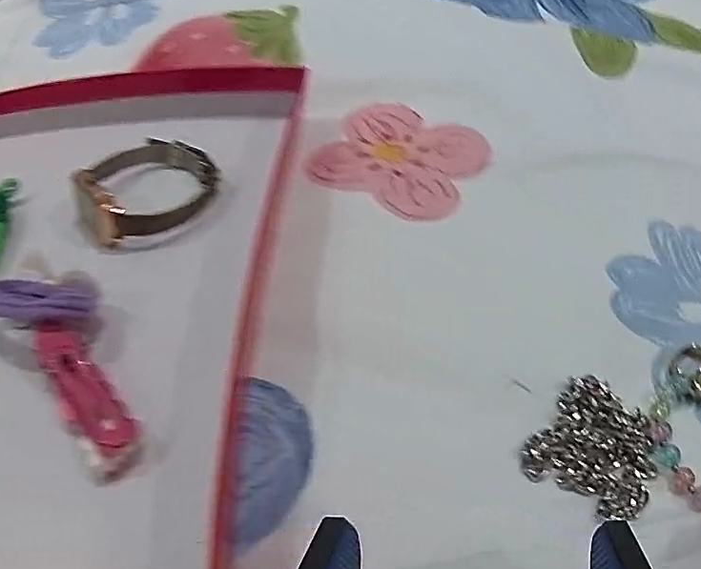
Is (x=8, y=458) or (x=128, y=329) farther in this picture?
(x=128, y=329)

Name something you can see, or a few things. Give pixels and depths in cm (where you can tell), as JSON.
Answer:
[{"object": "silver chain", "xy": [587, 448]}, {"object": "red tray", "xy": [254, 291], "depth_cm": 18.0}, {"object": "watch", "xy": [145, 197], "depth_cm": 24.6}]

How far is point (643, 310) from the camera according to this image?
0.698 feet

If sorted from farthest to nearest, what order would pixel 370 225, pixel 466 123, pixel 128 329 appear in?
pixel 466 123, pixel 370 225, pixel 128 329

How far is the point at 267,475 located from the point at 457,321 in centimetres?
8.6

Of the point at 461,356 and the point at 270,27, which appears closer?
the point at 461,356

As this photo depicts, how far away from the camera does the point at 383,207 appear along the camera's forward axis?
0.24m

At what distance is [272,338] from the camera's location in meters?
0.20

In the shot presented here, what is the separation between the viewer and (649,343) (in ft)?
0.67

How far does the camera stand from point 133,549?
0.487 feet

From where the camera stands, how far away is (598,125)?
29.0 centimetres

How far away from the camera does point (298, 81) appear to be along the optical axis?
27.4cm

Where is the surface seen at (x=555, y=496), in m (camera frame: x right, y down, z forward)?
(0.061, 0.063, 0.161)

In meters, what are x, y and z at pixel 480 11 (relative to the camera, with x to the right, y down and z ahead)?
(0.075, -0.182, 0.352)

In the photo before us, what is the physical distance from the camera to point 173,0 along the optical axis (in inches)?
13.85

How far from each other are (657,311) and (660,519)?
9.2 cm

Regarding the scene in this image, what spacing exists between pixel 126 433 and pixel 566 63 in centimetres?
30.8

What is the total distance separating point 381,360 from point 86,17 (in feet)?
1.09
